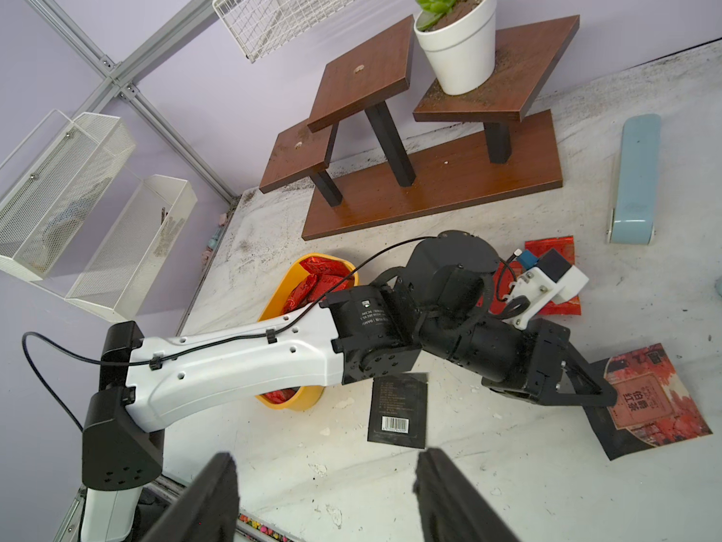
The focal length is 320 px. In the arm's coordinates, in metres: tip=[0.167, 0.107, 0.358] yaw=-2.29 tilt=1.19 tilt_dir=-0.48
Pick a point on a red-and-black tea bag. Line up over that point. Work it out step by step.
Red-and-black tea bag: pixel (655, 401)
Where the gripper would land: (500, 529)
Offset right in the picture ≈ 0.163 m
Offset up in the picture ≈ 0.088 m
Picture right, in the arm's axes = (cos(yaw), sin(yaw)) = (cos(-2.29), sin(-2.29)) = (-0.659, -0.752)
Picture up, in the arm's axes = (-sin(yaw), cos(yaw)) = (0.752, -0.659)
Move = offset right × picture right + offset up × picture up = 0.163 × (-0.659, -0.752) + 0.088 × (0.752, -0.659) = (-0.041, -0.181) m
Goal = tip + move = (0.167, 0.107) + (-0.041, -0.181) = (0.126, -0.074) m
Length of the move = √((-0.041)² + (-0.181)²) = 0.186 m
Already lined up (within 0.02 m)? 0.186 ≥ 0.02, so no
